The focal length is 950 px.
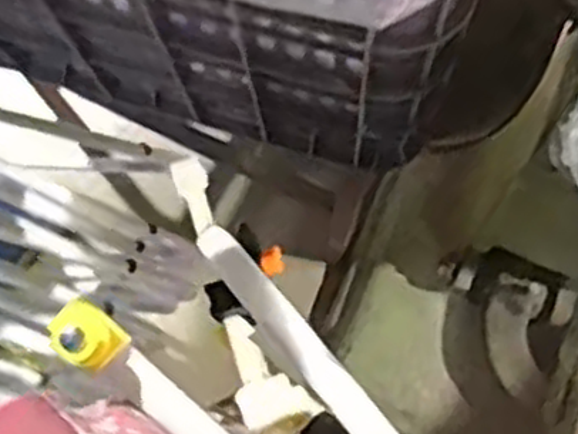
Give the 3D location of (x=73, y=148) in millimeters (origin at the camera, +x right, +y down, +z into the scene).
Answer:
(-277, -89, 1250)

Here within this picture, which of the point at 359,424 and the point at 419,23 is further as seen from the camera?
the point at 419,23

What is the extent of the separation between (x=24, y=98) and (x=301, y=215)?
58.6cm

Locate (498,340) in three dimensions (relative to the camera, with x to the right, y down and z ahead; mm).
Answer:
(277, 163, 1251)

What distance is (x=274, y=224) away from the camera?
5.113ft

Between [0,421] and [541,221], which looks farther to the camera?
[541,221]

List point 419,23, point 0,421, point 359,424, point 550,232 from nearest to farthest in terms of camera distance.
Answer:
point 0,421 → point 359,424 → point 419,23 → point 550,232

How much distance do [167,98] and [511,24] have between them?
0.951ft

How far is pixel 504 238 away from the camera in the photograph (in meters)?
1.196

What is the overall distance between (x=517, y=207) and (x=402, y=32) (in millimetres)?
721

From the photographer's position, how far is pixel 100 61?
28.10 inches

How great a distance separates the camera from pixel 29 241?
0.905m

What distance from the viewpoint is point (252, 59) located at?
0.628m

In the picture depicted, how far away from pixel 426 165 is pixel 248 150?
0.273 metres

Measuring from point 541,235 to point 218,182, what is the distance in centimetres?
51.2

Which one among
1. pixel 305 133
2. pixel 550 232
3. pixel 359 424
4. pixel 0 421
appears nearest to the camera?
pixel 0 421

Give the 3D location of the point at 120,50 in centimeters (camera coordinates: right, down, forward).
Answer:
(-12.1, -12.1, 69.0)

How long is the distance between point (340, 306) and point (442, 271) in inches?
7.35

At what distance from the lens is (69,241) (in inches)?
36.40

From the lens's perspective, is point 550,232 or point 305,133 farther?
point 550,232

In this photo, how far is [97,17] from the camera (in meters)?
0.633

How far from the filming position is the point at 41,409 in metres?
0.252

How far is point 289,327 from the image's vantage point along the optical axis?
1.402 ft
